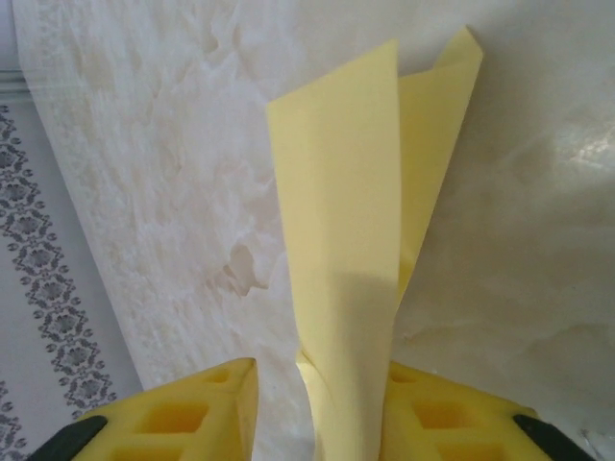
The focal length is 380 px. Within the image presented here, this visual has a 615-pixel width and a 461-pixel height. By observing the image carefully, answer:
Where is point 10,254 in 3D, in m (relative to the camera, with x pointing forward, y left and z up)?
(0.611, 0.486, -0.032)

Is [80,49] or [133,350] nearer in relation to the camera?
[80,49]

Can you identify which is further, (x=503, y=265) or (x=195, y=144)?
(x=195, y=144)

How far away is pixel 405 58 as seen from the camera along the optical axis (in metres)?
0.095

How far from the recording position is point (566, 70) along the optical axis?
7.0 cm

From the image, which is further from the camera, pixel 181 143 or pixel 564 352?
pixel 181 143

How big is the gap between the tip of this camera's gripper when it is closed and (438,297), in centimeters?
4.4

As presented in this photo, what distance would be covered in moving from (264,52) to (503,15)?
8.4 cm

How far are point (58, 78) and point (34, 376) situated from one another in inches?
18.42

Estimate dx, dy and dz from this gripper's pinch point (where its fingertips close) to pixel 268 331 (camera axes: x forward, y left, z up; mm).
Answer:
(107, 21, -16)

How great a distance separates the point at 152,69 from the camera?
215 mm

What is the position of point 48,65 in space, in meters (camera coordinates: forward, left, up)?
(0.439, 0.304, 0.198)

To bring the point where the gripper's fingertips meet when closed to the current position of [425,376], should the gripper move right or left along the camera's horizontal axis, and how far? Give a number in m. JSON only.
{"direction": "right", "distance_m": 0.024}

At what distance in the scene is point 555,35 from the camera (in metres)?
0.070

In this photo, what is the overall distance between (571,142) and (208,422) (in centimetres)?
8.5

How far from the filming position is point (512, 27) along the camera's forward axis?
0.075 metres

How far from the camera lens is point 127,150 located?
298 millimetres

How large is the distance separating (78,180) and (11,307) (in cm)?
26.6

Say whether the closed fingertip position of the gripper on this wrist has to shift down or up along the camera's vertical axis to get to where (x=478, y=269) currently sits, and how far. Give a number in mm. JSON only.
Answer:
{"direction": "up", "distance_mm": 26}

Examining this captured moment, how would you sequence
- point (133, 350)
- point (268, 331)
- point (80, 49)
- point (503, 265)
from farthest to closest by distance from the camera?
point (133, 350) → point (80, 49) → point (268, 331) → point (503, 265)

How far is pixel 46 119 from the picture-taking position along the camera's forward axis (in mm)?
573

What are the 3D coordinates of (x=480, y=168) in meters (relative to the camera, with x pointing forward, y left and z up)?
(0.088, -0.041, 0.016)

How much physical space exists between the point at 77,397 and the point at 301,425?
58.9 cm

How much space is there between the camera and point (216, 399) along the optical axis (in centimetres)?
7.0

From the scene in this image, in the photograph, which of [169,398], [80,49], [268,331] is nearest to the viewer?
[169,398]

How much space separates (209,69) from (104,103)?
0.192 m

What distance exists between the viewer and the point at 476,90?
8.4cm
